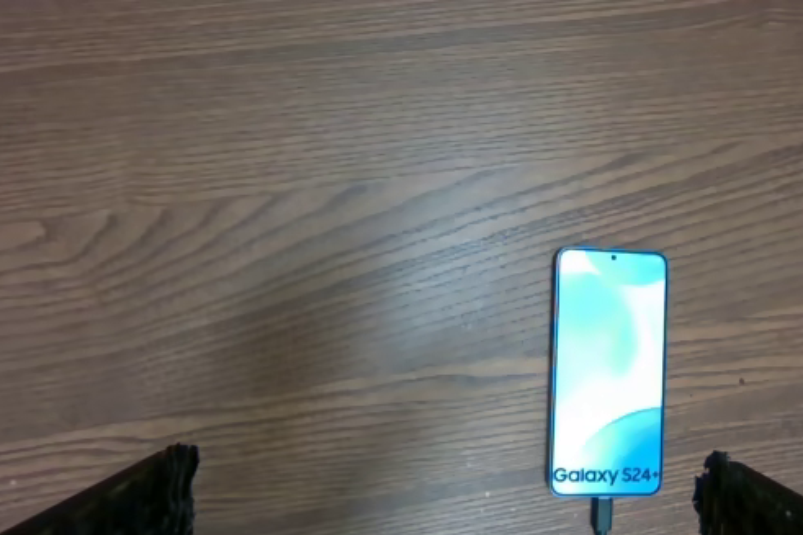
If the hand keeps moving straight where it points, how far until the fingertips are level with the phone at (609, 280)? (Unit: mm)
239 millimeters.
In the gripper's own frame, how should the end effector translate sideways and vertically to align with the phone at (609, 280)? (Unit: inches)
Right: 3.8 inches / down: 2.7 inches.
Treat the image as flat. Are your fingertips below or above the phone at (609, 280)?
Below.
